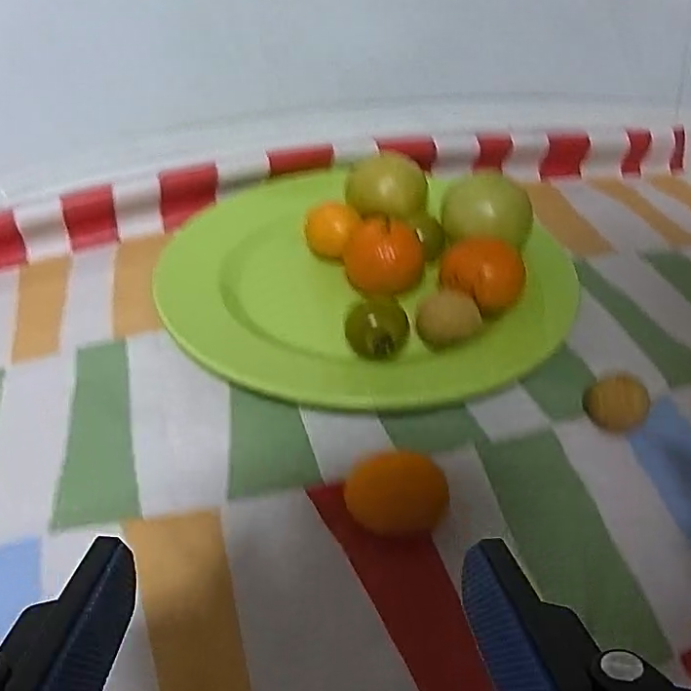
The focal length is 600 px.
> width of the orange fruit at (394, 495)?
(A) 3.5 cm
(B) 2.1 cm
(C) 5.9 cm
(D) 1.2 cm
(A) 3.5 cm
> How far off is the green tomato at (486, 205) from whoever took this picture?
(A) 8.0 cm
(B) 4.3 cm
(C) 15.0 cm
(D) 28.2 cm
(D) 28.2 cm
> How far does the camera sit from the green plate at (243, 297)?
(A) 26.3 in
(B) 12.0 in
(B) 12.0 in
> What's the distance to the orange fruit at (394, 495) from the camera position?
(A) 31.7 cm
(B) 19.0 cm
(B) 19.0 cm
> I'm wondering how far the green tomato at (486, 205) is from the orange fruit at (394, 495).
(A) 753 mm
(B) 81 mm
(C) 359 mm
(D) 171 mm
(D) 171 mm
